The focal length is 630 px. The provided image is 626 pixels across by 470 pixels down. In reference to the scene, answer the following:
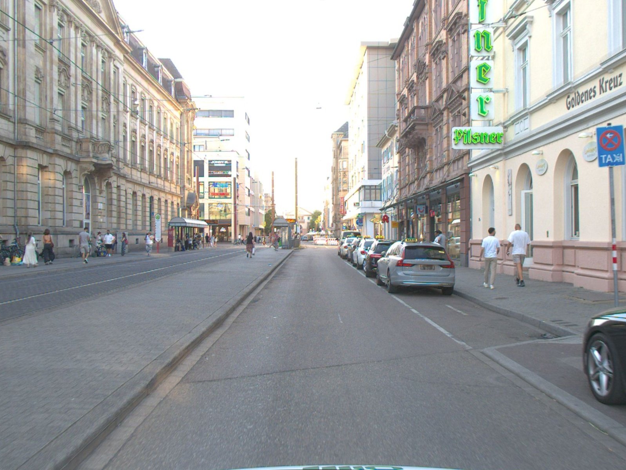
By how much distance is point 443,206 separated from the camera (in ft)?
110

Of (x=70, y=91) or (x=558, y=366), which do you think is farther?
(x=70, y=91)

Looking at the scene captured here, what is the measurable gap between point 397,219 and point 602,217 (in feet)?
124

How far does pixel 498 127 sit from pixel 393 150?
104 ft

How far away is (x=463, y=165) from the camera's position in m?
30.4

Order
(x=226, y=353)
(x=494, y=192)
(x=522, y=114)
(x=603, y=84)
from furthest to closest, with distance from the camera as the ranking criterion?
(x=494, y=192) → (x=522, y=114) → (x=603, y=84) → (x=226, y=353)

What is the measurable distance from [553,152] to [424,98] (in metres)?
22.2

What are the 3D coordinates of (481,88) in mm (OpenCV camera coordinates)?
(6304, -5224, 23603)

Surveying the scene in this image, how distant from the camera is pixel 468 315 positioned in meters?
13.3

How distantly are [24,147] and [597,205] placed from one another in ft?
102

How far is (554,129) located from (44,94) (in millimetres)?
31867

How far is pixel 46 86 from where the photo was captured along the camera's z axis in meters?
39.3

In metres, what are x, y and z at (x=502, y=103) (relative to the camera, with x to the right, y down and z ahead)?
(7.25, -4.79, 24.07)

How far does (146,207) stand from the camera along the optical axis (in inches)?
2559

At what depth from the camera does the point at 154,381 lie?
6308mm

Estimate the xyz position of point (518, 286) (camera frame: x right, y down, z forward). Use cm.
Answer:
(595, 142, 1822)

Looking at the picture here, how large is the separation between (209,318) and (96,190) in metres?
39.3

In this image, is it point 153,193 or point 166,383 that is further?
point 153,193

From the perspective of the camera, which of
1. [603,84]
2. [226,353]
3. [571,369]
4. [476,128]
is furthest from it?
[476,128]

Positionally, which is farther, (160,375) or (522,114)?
(522,114)

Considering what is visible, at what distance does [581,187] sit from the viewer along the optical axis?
56.5ft

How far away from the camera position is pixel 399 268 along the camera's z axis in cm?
1762

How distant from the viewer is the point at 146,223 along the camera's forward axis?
6503 centimetres
